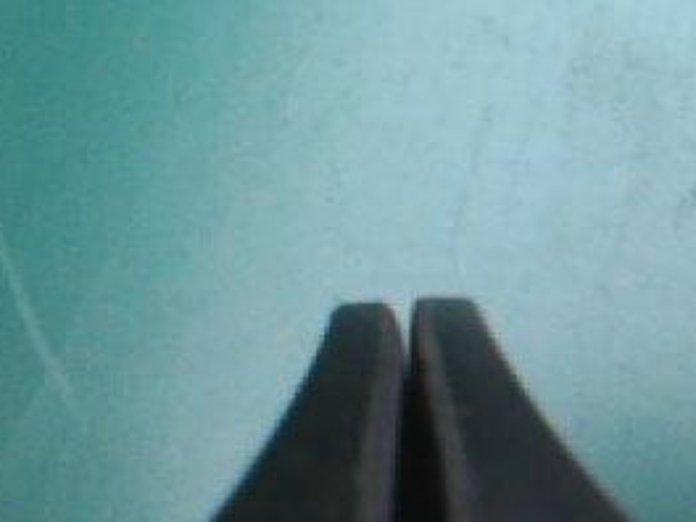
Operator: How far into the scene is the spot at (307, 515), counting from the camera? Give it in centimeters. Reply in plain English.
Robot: The distance from the camera to the spot at (307, 515) is 9 cm.
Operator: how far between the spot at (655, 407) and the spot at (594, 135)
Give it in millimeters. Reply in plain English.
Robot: The estimated distance from the spot at (594, 135) to the spot at (655, 407) is 67 mm.
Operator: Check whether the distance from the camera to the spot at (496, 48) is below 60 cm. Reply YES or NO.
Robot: YES.
